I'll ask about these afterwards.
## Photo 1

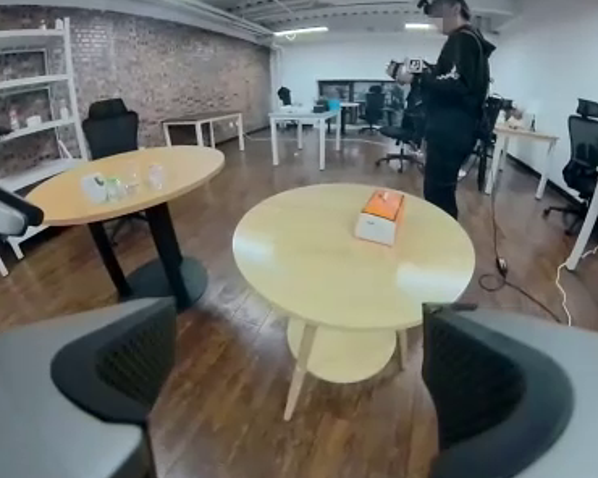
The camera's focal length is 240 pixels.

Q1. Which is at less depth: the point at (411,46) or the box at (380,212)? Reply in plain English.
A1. Pretty sure it's the box at (380,212).

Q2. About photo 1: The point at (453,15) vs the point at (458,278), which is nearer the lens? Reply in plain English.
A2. That's the point at (458,278).

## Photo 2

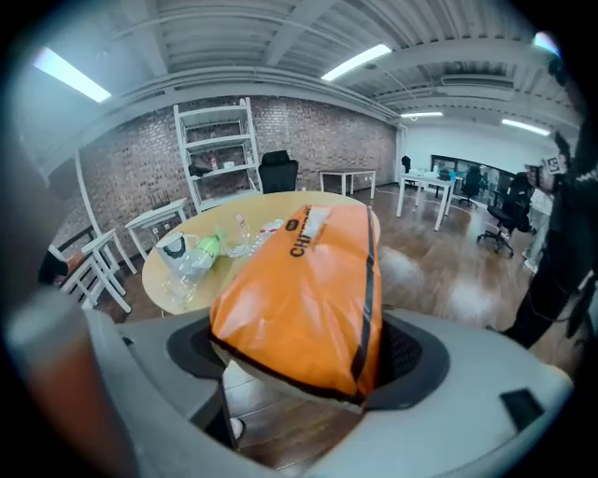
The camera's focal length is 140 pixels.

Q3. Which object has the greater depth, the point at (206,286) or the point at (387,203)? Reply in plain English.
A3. The point at (387,203) lies farther out.

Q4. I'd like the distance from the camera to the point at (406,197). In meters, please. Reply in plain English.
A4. Estimated at 3.26 m.

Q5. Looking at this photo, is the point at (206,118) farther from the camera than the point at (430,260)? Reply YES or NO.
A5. YES

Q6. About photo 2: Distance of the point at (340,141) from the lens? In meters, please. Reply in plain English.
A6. About 3.13 m.

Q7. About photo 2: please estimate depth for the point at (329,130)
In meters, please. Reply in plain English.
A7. The point at (329,130) sits about 2.86 m away.

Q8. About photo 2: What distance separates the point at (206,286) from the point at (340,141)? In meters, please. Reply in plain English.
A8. 3.99 m

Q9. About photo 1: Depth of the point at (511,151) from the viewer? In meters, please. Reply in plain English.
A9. 3.40 m, roughly.

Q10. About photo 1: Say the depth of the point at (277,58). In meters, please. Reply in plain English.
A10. Approximately 5.21 m.

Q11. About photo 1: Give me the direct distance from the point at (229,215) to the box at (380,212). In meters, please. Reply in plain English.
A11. About 1.84 m.

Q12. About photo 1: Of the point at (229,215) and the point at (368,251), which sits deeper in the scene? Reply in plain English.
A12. The point at (229,215) is farther.

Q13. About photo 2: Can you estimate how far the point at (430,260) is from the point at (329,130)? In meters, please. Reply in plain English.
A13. My estimate is 3.33 m.

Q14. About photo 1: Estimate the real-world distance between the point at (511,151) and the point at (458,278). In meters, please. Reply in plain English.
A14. 4.90 m or so.

